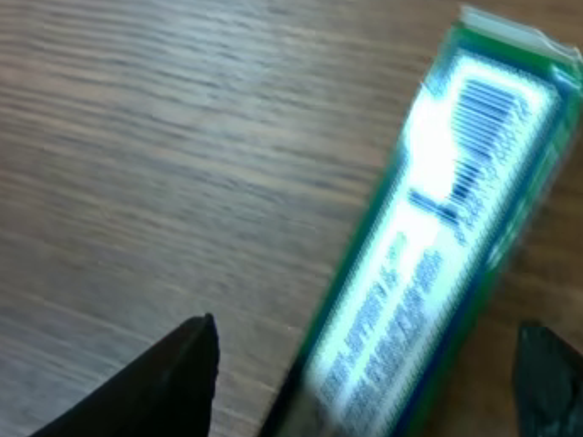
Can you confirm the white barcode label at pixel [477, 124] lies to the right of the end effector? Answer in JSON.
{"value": true}
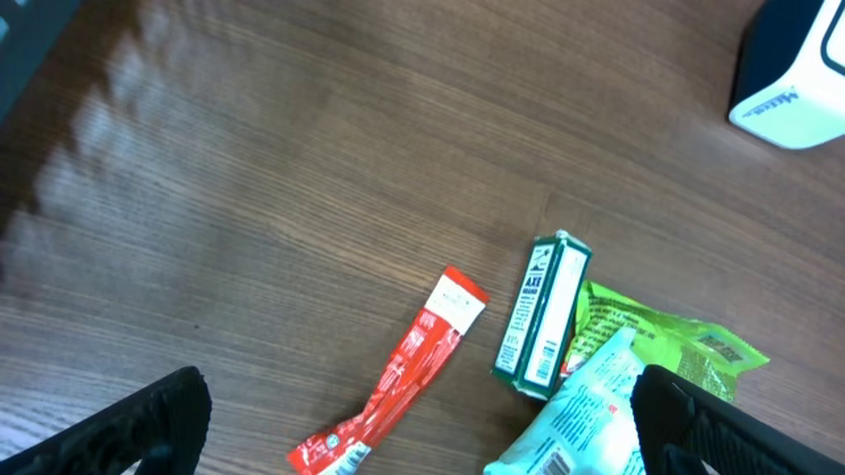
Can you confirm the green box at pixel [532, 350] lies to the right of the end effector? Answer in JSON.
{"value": true}
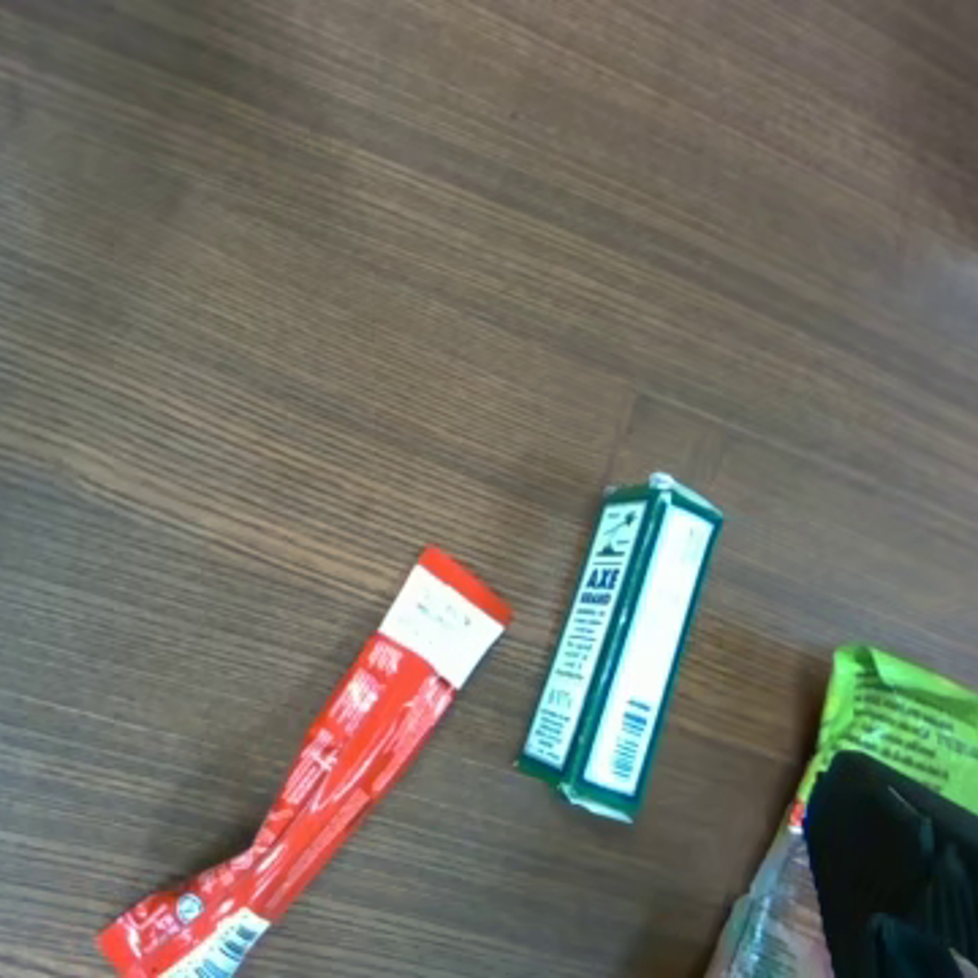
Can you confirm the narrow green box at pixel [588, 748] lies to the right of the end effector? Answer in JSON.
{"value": true}
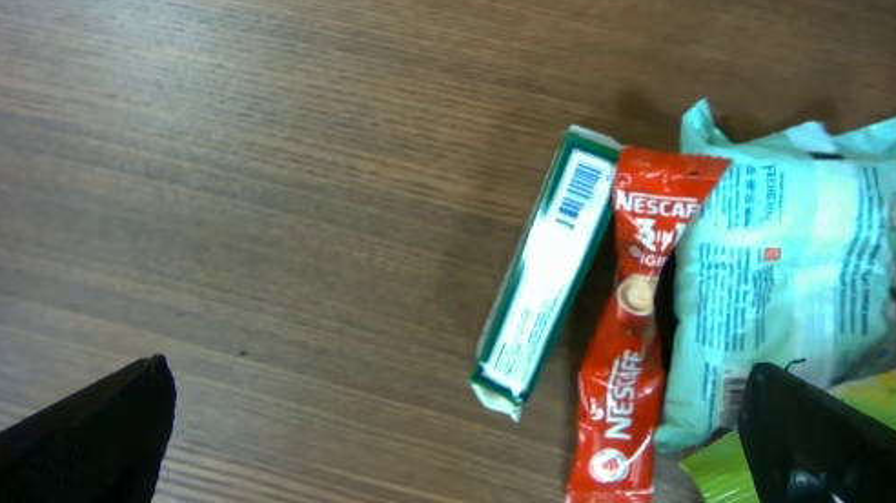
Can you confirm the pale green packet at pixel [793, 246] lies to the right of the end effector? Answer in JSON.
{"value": true}
